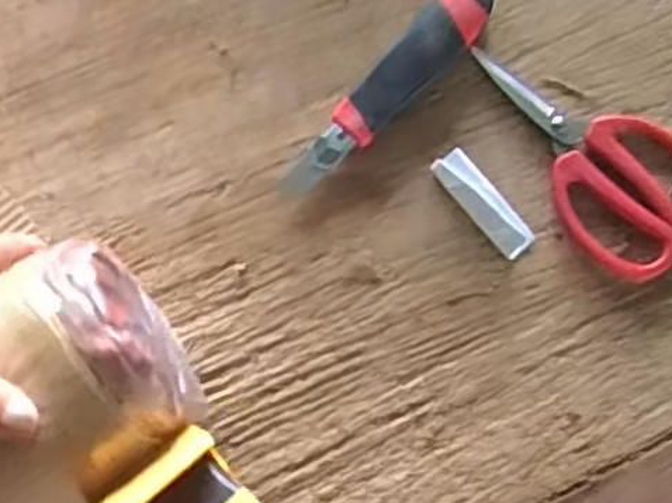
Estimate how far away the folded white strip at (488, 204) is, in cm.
57.4
